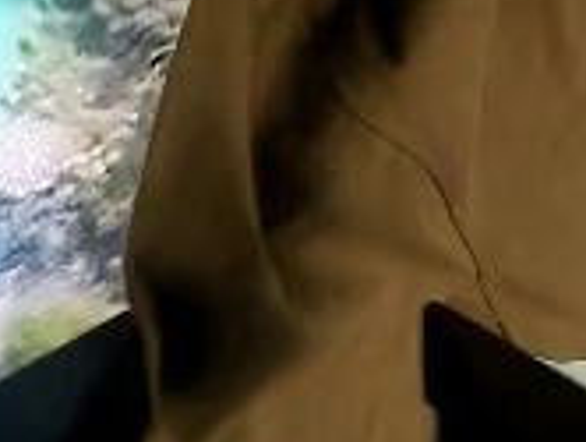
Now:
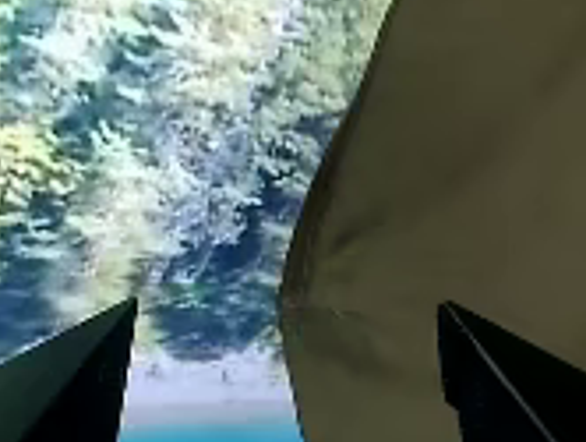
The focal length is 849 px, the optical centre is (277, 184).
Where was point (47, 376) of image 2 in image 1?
on the gripper
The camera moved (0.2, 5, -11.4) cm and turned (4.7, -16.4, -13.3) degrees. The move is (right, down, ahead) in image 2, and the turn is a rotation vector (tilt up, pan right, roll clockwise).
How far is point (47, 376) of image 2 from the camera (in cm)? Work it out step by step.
Match in image 1: it moves with the camera, so can't triangulate
Depth ≈ 11.4 cm
